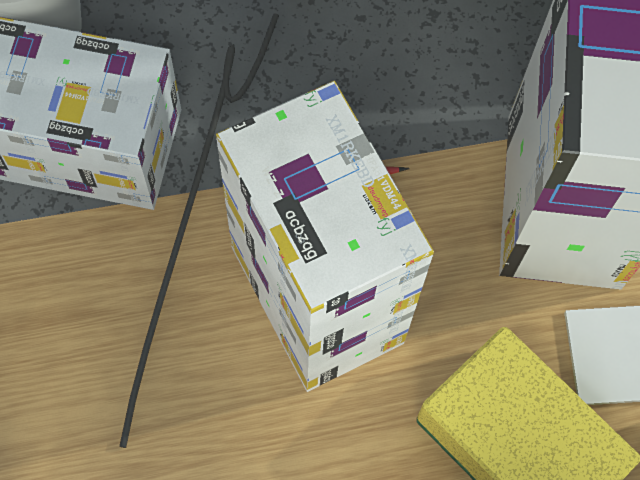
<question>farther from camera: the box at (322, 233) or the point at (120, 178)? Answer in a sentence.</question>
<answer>Between the box at (322, 233) and the point at (120, 178), the greater distance from the camera belongs to the point at (120, 178).</answer>
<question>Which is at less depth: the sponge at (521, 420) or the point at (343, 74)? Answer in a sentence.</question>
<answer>The nearer to the camera, of the sponge at (521, 420) and the point at (343, 74), is the sponge at (521, 420).</answer>
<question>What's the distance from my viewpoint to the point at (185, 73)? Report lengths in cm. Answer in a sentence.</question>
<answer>The point at (185, 73) has a depth from the camera of 72.2 cm.</answer>
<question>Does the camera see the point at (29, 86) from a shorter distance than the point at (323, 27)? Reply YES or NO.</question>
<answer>YES.</answer>
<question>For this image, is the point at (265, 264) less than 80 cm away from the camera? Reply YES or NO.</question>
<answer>YES.</answer>
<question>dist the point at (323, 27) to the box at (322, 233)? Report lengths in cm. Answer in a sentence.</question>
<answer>From the point at (323, 27) to the box at (322, 233) it is 24.9 cm.</answer>
